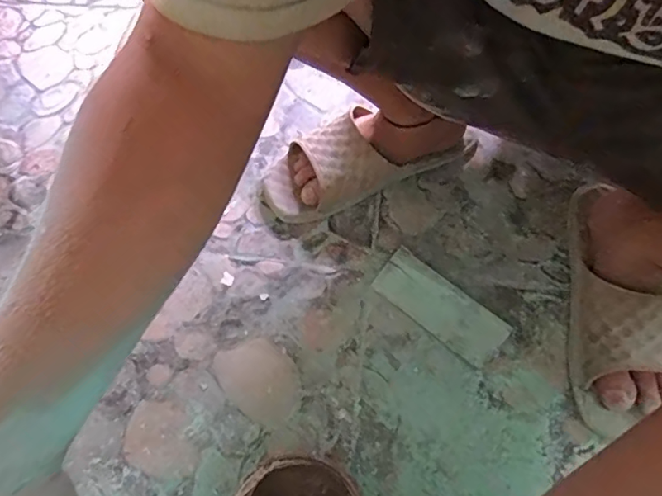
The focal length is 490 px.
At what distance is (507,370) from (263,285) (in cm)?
26.4

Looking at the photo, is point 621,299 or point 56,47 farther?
point 56,47

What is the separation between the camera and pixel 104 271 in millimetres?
230

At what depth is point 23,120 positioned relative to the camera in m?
0.665

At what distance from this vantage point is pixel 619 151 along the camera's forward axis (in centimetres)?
34.1

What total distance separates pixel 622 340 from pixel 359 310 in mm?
244

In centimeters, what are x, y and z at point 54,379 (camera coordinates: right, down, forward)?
(-12.8, 6.1, 22.8)

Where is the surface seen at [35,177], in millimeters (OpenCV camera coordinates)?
(-374, -89, 621)

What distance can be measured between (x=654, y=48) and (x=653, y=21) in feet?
0.055

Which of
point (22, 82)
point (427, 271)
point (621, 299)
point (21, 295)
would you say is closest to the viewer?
point (21, 295)

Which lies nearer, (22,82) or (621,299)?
(621,299)

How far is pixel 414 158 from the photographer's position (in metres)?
0.570

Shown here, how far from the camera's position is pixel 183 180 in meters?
0.240

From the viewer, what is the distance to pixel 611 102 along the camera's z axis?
32.4cm

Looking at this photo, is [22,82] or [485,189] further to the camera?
[22,82]

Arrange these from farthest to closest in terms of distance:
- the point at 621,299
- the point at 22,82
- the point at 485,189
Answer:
the point at 22,82
the point at 485,189
the point at 621,299

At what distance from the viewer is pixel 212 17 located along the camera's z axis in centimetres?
22.2

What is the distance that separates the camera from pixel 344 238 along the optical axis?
1.853ft

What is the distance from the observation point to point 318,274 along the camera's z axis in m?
0.543

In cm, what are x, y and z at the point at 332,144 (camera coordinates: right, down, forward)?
(0.2, -11.8, 55.8)

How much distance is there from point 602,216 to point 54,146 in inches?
26.05

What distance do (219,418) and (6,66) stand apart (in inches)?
24.08

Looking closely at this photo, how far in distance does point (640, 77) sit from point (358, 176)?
0.290 meters
